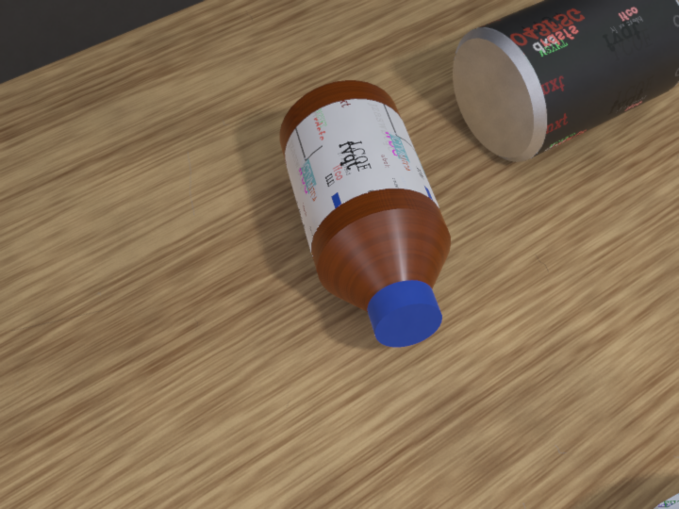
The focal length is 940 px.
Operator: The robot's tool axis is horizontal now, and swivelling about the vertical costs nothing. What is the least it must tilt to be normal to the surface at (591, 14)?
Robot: 79 deg
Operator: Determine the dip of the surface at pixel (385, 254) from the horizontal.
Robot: 38 deg
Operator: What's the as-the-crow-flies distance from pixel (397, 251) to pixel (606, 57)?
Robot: 16.6 centimetres
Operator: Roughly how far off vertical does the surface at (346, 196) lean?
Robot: 62 deg
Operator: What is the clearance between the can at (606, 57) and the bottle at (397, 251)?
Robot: 4.7 centimetres
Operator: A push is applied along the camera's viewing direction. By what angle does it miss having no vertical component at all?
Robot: 49 deg
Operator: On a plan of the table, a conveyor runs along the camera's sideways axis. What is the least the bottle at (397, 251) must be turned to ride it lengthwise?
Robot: 77 deg
